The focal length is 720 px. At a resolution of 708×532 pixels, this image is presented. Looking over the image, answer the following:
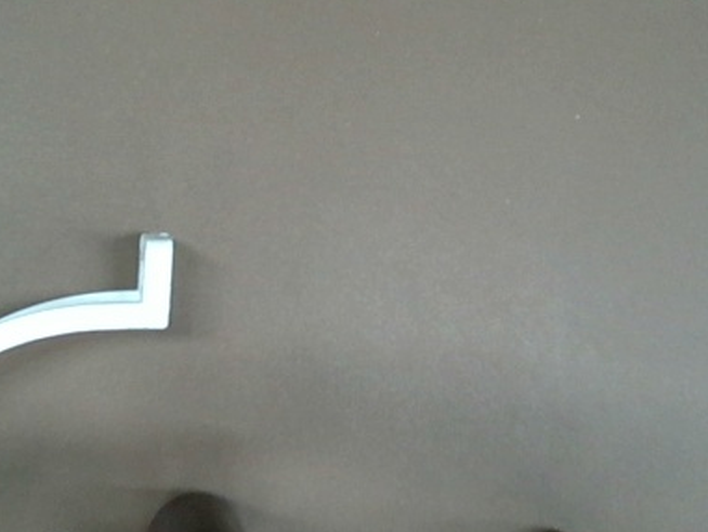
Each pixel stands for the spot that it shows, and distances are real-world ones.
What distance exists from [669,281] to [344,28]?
6.14 inches

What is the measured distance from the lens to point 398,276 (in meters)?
0.246

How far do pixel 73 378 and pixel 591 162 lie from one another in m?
0.196

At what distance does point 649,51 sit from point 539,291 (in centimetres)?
10.3

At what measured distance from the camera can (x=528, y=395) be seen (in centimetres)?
26.1

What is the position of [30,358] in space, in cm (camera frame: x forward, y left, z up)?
(21.0, 9.6, -2.7)

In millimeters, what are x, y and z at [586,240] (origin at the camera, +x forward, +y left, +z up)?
(269, -86, 9)

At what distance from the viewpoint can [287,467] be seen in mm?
233

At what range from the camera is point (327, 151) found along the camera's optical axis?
0.240 metres

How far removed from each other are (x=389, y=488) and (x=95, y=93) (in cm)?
15.9

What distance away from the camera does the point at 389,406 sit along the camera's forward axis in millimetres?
244

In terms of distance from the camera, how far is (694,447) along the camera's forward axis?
283 mm

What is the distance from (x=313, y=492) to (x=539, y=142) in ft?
0.483

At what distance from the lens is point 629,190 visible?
0.276 m

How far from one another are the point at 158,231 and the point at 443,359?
105 mm

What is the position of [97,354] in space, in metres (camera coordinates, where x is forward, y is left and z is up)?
(0.216, 0.078, -0.027)

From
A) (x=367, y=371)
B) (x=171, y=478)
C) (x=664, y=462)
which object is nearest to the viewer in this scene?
(x=171, y=478)

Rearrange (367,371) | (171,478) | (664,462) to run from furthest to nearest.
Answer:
1. (664,462)
2. (367,371)
3. (171,478)

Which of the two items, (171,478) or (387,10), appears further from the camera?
(387,10)

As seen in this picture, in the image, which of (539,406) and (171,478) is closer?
(171,478)

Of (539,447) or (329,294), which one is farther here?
(539,447)

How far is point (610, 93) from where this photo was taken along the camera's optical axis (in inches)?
10.78

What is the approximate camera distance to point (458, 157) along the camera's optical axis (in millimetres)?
254
